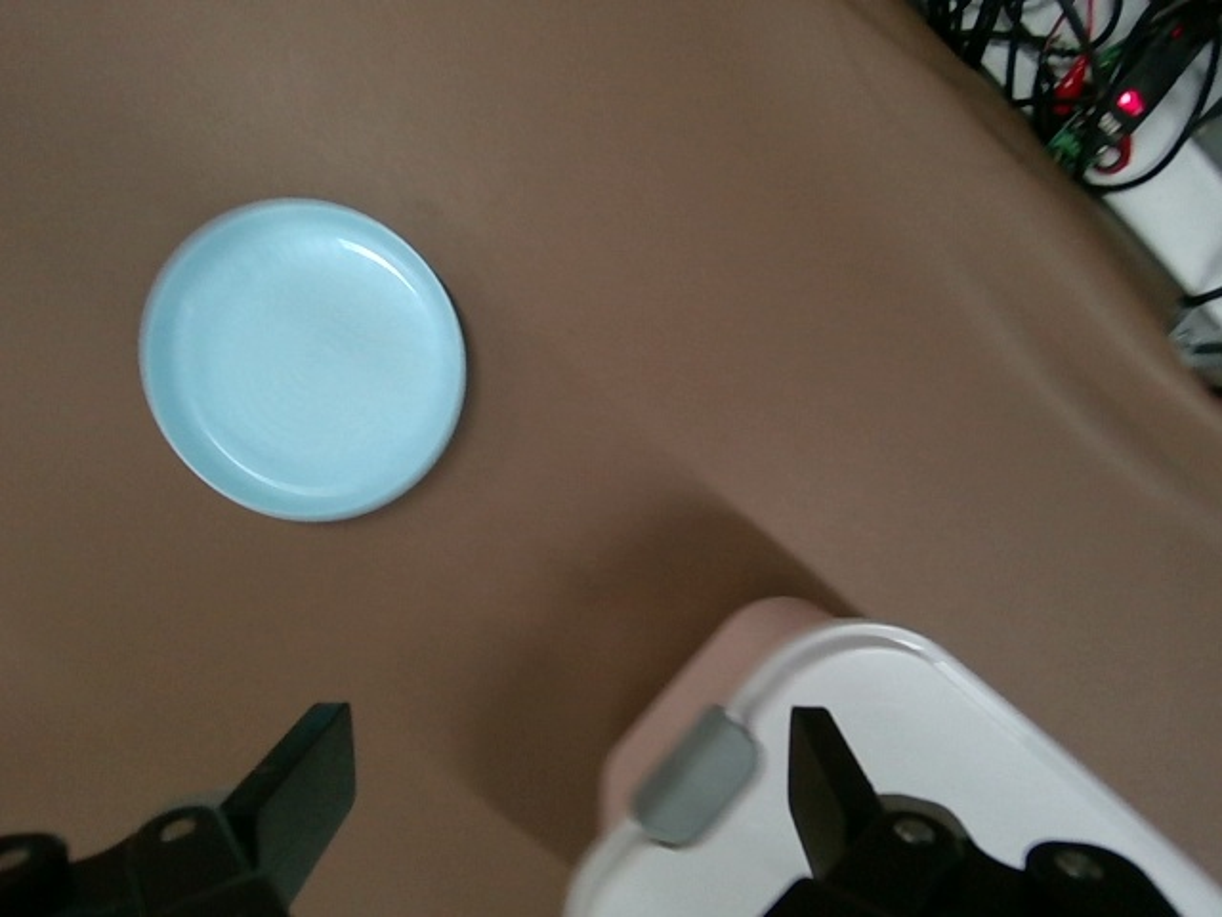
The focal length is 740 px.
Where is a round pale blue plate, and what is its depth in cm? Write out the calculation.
Position in the image: (302, 362)
Edges: (185, 242), (418, 476)
Apparent span = √((418 - 185)² + (476 - 242)²) = 330 px
Physical span ≈ 18.9 cm
Distance from the camera = focal length × physical span / apparent span = 740 × 18.9 / 330 = 42.4 cm
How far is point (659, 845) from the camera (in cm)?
33.7
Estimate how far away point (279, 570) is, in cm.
46.5
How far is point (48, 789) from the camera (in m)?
0.468
